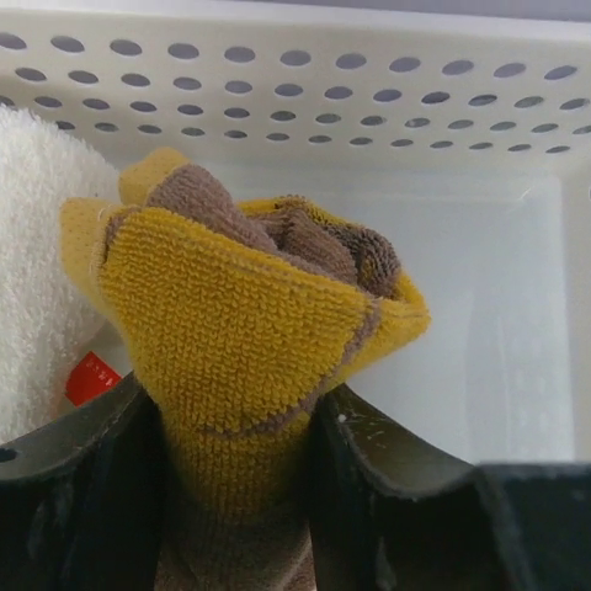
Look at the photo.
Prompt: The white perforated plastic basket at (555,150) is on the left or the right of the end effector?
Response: My answer: right.

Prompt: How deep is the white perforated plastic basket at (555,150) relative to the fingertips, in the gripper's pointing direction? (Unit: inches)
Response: About 2.9 inches, forward only.

